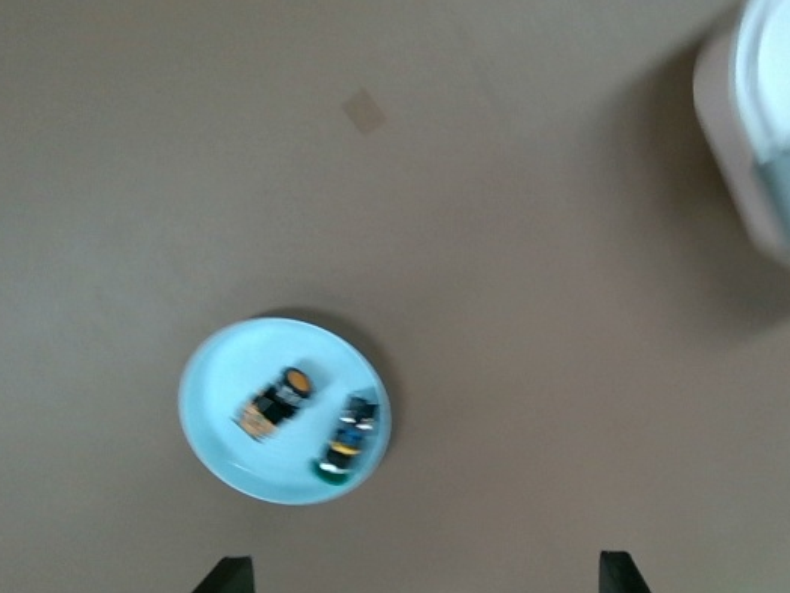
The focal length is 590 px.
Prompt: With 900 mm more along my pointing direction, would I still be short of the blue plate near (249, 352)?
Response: no

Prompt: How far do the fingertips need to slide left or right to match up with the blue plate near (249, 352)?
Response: 7.3 in left

